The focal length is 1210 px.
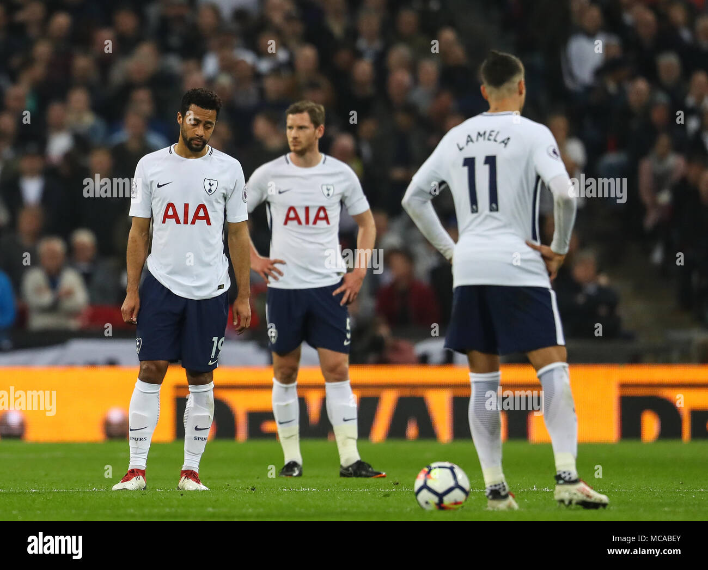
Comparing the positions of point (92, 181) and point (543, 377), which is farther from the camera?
point (92, 181)

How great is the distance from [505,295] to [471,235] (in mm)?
353

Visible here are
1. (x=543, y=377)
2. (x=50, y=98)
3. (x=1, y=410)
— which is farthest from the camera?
(x=50, y=98)

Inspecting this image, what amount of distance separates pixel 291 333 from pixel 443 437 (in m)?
4.52

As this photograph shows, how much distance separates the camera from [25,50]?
1675 cm

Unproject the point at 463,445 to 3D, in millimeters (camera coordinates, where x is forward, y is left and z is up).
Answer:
(11859, -1068, -1569)

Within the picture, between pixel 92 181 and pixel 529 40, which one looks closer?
pixel 92 181

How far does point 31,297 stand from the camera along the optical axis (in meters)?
13.9

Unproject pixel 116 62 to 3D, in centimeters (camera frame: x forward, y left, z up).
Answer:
(1650, 323, 302)

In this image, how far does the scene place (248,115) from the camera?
616 inches

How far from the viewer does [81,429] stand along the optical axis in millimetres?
12766

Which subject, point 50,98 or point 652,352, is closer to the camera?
point 652,352

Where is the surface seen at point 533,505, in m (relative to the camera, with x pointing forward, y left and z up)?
(6.16, -0.91, -1.12)

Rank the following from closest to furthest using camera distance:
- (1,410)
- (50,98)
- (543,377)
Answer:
(543,377) → (1,410) → (50,98)

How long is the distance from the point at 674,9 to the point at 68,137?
28.1 ft

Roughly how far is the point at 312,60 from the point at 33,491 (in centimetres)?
951

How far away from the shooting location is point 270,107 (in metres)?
15.5

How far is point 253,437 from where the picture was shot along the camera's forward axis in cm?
1280

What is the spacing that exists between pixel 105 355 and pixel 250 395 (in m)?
1.64

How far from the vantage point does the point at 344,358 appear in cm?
862

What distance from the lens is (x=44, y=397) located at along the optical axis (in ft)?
41.7

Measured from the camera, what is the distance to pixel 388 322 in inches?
549

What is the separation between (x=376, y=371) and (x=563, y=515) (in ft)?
23.8
